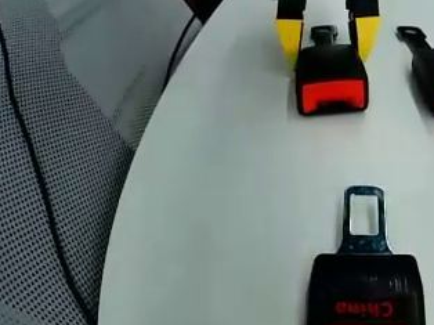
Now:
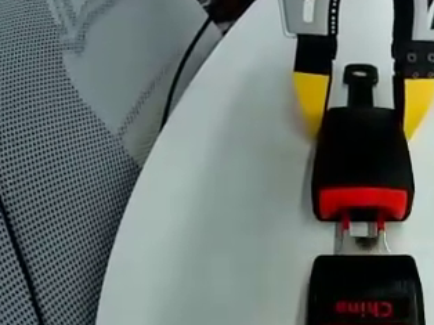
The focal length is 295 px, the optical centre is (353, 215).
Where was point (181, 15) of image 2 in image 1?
[169, 13]
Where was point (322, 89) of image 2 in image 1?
[297, 33]
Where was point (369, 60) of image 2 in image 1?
[329, 22]
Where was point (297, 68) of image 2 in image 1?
[279, 17]
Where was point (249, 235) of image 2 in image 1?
[249, 136]
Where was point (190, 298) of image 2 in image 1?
[203, 184]
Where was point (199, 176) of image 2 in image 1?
[203, 110]
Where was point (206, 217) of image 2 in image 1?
[213, 132]
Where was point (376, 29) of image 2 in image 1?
[332, 5]
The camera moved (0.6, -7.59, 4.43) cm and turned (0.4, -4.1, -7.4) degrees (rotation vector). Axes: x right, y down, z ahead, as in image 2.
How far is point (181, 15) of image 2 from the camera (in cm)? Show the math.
Match in image 1: (169, 13)
Lens distortion: too large to triangulate
Estimated depth ≈ 23.6 cm
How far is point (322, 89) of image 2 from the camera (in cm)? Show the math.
Match in image 1: (297, 33)
Lens distortion: too large to triangulate
Estimated depth ≈ 15.6 cm
